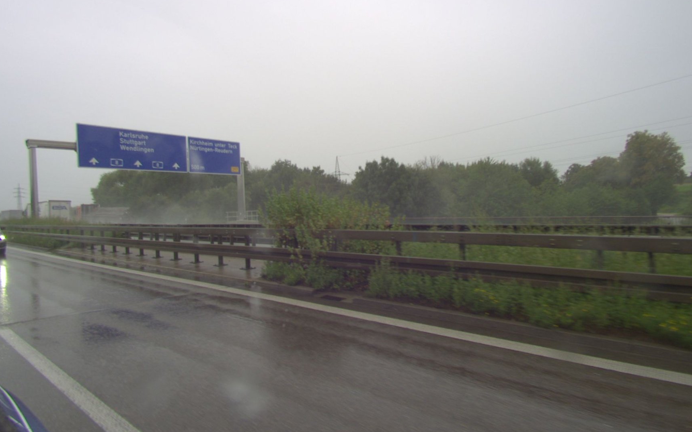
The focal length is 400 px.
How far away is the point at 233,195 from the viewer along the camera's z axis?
71623 mm

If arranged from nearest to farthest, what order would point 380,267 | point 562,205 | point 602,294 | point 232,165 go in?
point 602,294, point 380,267, point 232,165, point 562,205

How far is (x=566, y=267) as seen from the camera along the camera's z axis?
5.40 m

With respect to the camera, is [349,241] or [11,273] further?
[11,273]

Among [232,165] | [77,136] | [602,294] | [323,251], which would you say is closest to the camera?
[602,294]

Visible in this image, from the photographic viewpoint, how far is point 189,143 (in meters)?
41.8

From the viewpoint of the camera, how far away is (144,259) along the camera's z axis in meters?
13.6

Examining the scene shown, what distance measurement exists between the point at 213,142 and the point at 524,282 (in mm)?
42723

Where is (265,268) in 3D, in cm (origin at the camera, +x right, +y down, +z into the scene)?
(-206, 131, 1032)

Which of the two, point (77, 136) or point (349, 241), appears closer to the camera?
point (349, 241)

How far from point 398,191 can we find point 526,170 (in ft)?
134

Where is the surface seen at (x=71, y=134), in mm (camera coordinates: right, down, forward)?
(-23522, -6786, 33723)

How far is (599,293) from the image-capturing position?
5.11 meters

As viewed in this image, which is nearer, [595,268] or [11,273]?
[595,268]

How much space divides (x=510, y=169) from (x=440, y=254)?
153 feet

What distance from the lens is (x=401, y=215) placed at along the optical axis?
9.76 m

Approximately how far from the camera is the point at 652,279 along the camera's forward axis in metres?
4.84

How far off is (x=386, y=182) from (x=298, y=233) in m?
43.7

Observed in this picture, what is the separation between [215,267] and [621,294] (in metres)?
9.30

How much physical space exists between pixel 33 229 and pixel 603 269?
97.6 ft

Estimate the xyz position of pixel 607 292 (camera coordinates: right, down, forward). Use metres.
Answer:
(3.24, 0.93, 5.06)

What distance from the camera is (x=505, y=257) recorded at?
724 centimetres

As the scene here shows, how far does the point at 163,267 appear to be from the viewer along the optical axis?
1165 centimetres
